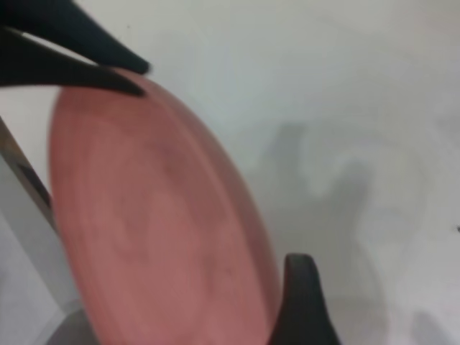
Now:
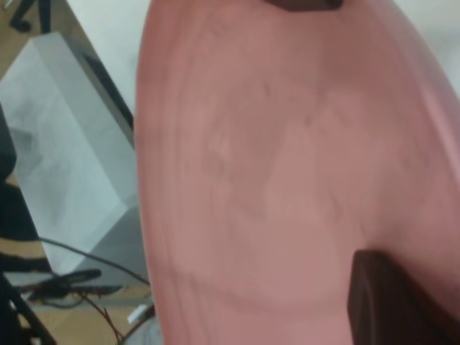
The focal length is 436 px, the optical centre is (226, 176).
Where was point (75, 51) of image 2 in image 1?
[11, 164]
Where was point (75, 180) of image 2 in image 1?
[10, 291]
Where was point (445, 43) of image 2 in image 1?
[300, 151]
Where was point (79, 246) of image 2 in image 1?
out of view
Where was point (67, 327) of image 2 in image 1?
out of view
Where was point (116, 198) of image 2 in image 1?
[53, 304]
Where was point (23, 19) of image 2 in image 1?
out of view
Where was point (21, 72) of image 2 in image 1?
out of view
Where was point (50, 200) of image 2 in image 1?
out of view
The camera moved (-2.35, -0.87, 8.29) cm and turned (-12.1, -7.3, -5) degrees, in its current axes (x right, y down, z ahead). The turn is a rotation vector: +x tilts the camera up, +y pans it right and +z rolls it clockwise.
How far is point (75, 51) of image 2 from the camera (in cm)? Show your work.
Match in image 1: (11, 164)
Lens distortion: small
Corrected for the turn = (11, 164) rotated by (12.1, 7.3, 5) degrees = (77, 57)
Disparity in y = 57 - 51 = 6 px, too small to triangulate
Estimated depth ~ 138.4 cm
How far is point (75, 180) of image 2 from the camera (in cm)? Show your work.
Match in image 1: (10, 291)
Lens distortion: small
Corrected for the turn = (10, 291) rotated by (12.1, 7.3, 5) degrees = (76, 178)
Disparity in y = 178 - 180 = -2 px, too small to triangulate
Estimated depth ~ 113.0 cm
